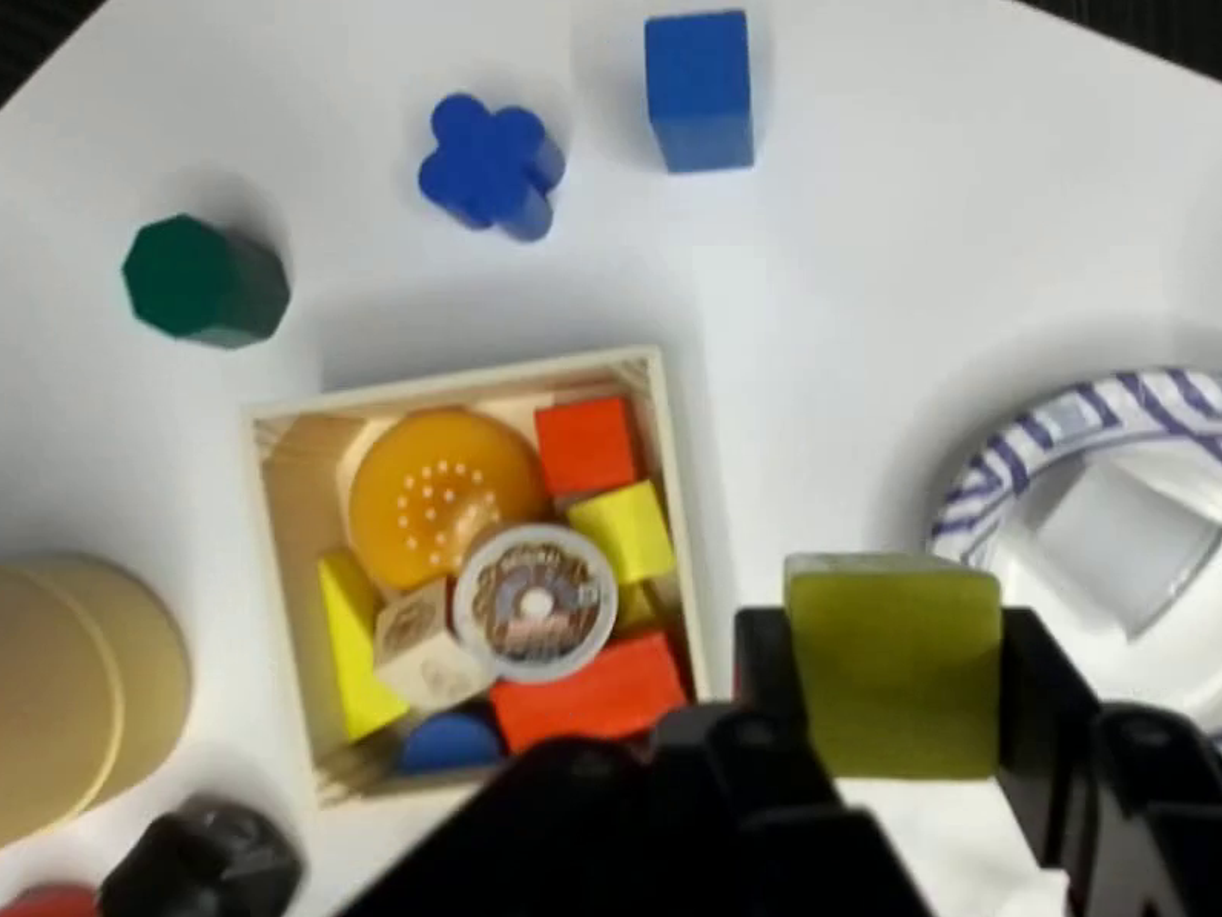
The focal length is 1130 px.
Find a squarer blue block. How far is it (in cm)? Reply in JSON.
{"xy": [719, 89], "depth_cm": 33.0}
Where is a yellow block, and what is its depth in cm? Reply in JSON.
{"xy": [616, 516], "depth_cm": 36.6}
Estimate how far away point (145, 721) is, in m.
0.388
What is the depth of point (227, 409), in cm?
41.0
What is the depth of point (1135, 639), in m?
0.360
